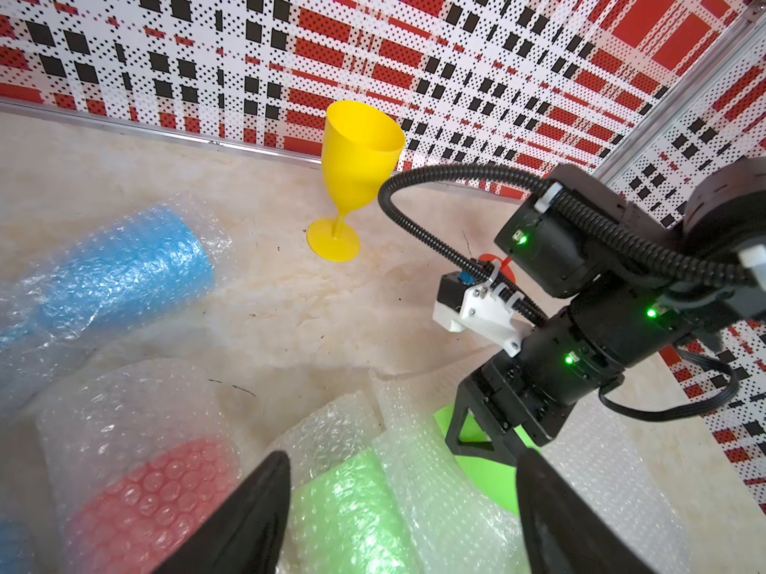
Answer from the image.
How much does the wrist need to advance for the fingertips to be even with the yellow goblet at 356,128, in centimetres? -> Roughly 33.8 centimetres
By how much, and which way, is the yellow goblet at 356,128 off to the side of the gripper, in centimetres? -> 5.0 centimetres left
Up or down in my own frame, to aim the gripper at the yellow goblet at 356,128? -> Up
